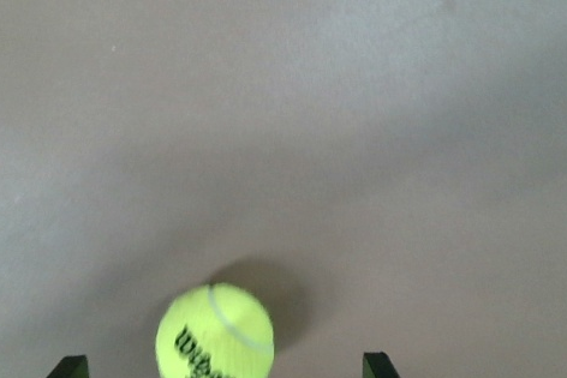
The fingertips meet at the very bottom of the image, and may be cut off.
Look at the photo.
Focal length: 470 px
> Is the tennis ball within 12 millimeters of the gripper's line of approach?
No.
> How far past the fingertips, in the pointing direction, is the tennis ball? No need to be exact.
87 millimeters.
